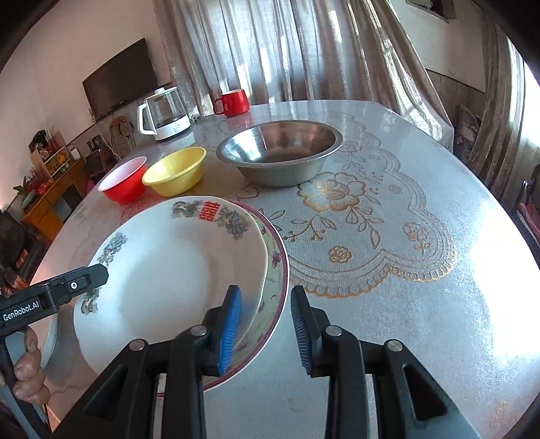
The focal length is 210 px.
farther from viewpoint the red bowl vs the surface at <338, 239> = red bowl
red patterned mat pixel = not visible
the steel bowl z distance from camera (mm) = 307
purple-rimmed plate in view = true
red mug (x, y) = <233, 101>
